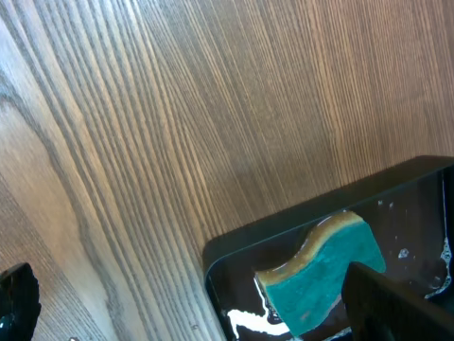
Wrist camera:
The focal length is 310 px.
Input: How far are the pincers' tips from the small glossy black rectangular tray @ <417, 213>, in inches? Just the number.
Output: 12.7
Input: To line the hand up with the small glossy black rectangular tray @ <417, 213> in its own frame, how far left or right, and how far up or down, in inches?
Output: right by 9.3 / down by 4.1
